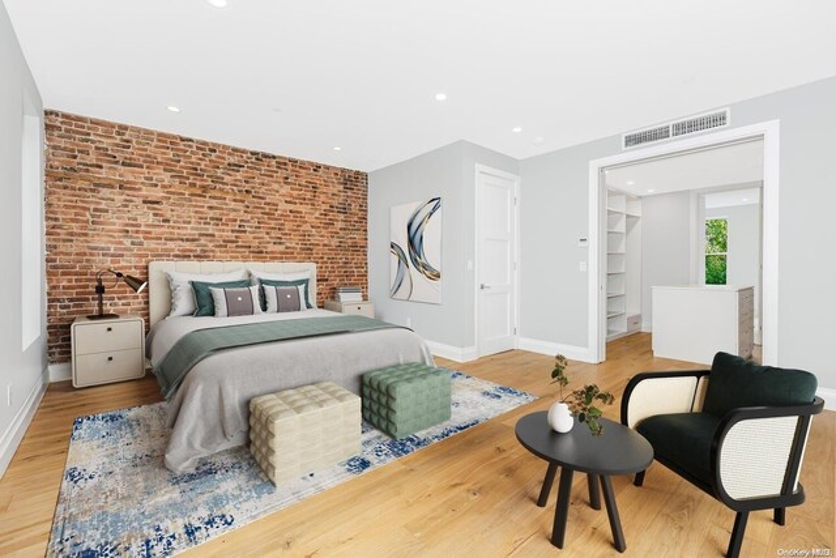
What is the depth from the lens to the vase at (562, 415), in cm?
174.1
